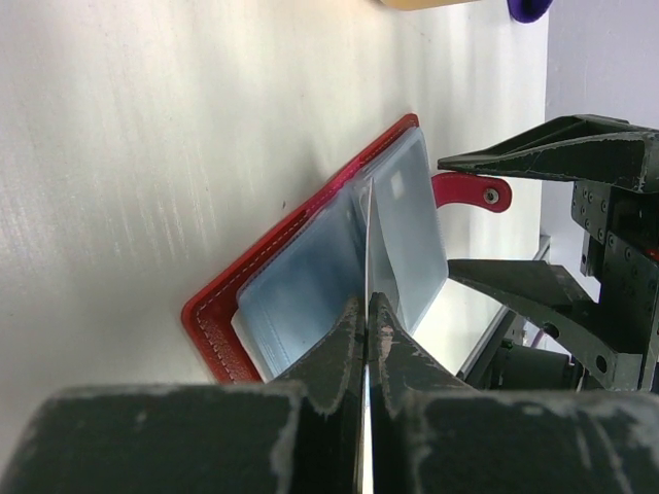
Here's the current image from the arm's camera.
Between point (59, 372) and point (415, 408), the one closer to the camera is point (415, 408).
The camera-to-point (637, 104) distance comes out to 20.4 in.
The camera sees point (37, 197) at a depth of 3.8 in.
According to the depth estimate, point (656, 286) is 6.5 in from the camera.
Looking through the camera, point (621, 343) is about 7.2 in away.
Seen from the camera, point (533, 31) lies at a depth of 16.7 in.
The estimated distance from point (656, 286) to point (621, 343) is 1.3 in.
